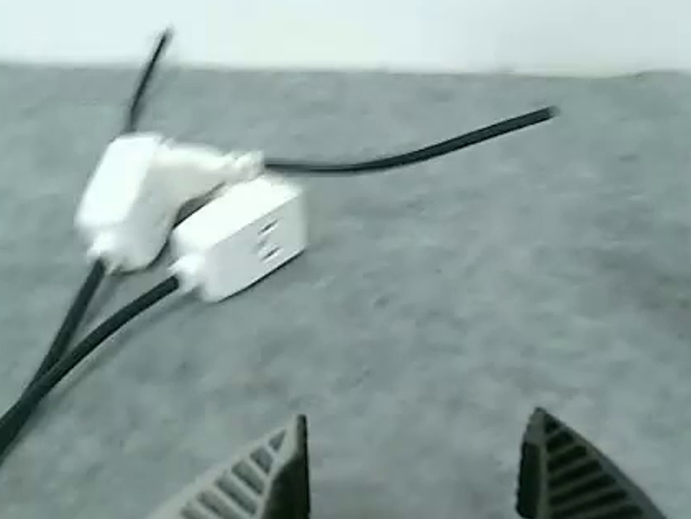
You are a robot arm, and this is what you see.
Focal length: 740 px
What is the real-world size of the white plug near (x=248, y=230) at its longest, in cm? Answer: about 5.6 centimetres
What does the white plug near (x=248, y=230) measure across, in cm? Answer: about 3.4 centimetres
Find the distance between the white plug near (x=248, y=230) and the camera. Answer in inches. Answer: about 10.5 inches
